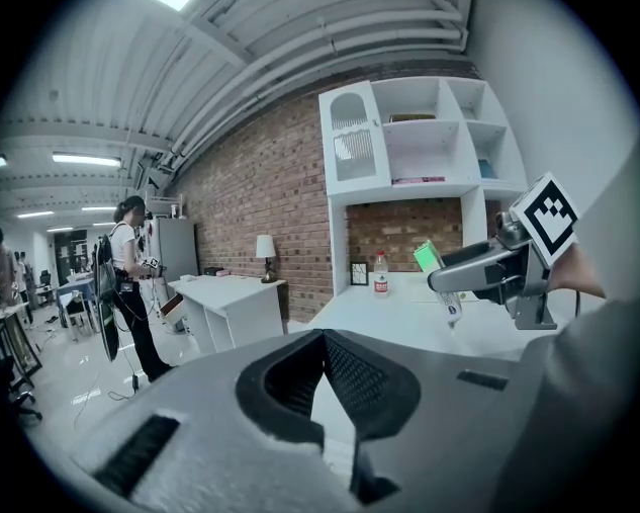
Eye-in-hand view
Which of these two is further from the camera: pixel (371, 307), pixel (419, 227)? pixel (419, 227)
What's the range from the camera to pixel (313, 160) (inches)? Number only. 41
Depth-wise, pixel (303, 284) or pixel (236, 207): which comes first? pixel (303, 284)
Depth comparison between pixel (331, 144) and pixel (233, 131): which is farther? pixel (233, 131)
